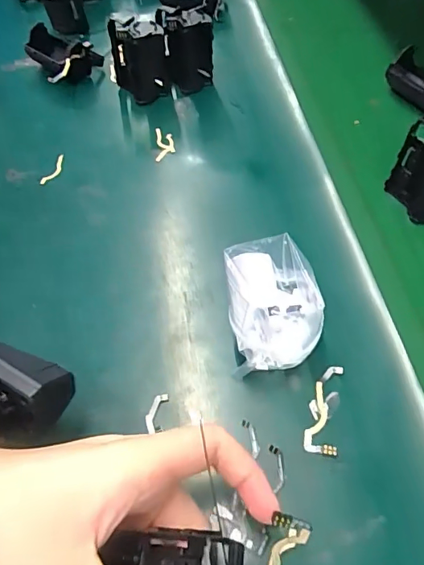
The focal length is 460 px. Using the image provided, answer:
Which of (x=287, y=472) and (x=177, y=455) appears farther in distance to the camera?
(x=287, y=472)

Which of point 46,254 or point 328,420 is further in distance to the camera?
point 46,254

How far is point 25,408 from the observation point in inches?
9.04

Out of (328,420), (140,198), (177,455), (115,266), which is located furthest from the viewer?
(140,198)

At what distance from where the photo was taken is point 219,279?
0.344 m

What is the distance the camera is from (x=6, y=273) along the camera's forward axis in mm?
355

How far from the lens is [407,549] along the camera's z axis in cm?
25.0

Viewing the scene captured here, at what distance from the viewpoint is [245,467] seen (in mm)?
211

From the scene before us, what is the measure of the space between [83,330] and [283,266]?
14.2 cm

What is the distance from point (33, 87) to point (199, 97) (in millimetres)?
187

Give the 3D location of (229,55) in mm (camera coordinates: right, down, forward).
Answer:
(20, -253, 502)

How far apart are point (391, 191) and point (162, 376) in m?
0.244

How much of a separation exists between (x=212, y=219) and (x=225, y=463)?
212 millimetres

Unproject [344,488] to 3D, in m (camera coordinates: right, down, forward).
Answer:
(0.072, 0.111, 0.265)

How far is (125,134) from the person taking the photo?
0.438m

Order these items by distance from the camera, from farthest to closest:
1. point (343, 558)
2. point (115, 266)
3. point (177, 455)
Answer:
point (115, 266)
point (343, 558)
point (177, 455)

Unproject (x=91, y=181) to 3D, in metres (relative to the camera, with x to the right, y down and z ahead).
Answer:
(-0.106, -0.089, 0.398)

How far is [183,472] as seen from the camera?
205 mm

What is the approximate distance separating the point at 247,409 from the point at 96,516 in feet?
0.414

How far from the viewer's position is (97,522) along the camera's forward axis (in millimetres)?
183

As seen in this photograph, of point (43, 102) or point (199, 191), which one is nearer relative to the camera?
point (199, 191)

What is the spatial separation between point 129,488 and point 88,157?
12.05 inches

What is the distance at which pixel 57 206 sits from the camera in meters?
0.386
